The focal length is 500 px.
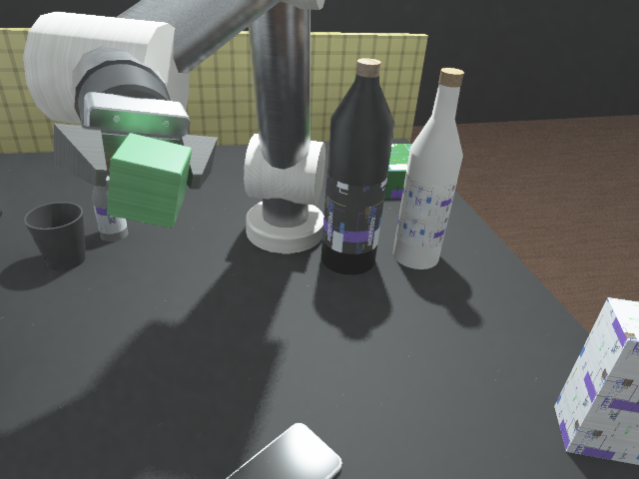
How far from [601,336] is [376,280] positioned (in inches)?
13.18

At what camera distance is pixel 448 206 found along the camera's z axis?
0.742m

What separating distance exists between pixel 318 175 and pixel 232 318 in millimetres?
253

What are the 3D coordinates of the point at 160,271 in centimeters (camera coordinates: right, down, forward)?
(-24.0, 4.9, 75.2)

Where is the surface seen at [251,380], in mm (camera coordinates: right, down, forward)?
(-81, 167, 590)

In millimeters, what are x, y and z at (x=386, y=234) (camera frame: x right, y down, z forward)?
(119, -10, 874)

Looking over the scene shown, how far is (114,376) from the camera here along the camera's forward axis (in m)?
0.585

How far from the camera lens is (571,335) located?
68.3 cm

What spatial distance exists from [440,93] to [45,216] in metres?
0.598

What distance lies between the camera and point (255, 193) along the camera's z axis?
2.544ft

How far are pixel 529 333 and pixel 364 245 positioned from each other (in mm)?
260

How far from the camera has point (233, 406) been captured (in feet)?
1.832

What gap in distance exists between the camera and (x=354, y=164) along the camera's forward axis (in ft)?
2.188

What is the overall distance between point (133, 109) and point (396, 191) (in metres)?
0.680

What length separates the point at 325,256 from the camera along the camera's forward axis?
2.548ft

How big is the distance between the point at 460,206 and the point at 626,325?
540mm

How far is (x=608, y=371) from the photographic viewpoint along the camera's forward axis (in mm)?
465

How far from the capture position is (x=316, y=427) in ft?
1.777
